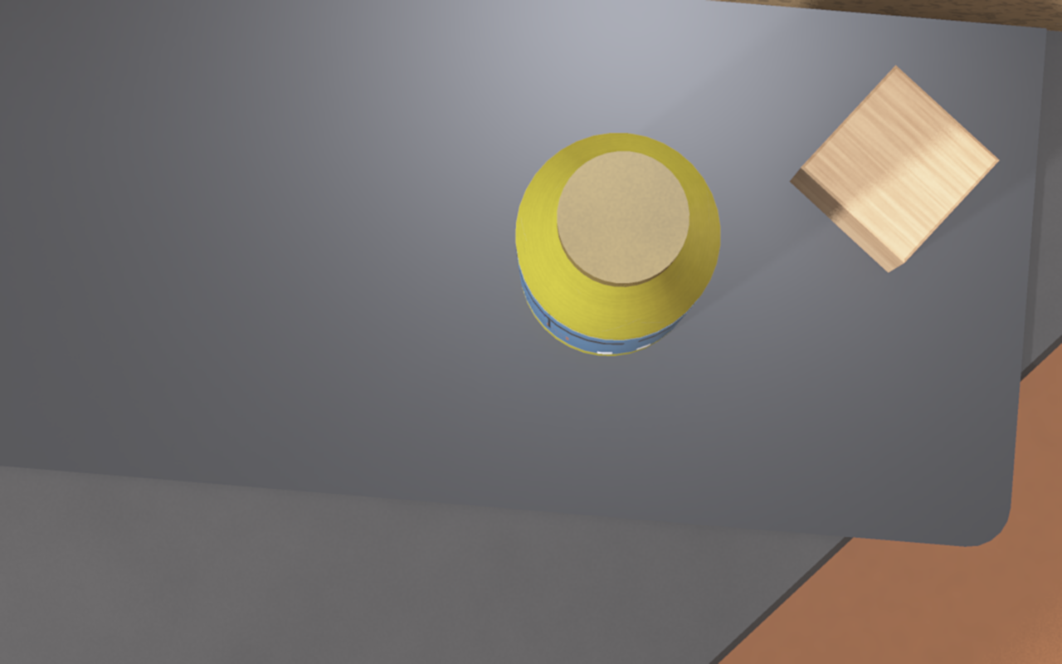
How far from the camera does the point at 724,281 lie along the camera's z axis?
31.42 inches

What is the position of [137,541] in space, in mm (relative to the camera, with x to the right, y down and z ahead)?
(-110, 59, 798)

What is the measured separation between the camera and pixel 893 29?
0.802 meters

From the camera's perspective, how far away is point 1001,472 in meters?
0.795

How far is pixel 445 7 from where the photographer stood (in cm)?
80.3

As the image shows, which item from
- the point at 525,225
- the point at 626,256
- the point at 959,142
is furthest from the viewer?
the point at 959,142

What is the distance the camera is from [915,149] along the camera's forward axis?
762 mm

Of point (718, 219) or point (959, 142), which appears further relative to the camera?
point (959, 142)

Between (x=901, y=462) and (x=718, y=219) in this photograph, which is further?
(x=901, y=462)

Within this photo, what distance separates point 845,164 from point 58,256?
221 millimetres

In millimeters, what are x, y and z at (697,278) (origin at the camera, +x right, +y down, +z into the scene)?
(40, -13, 683)

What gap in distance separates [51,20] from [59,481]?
130 millimetres

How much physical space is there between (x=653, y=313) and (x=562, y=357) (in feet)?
0.389

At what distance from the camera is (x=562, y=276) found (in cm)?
67.3

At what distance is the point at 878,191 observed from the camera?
0.761 m

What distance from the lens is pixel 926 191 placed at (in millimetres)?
761

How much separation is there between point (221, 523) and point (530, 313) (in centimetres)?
10.5

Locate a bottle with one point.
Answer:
(616, 242)
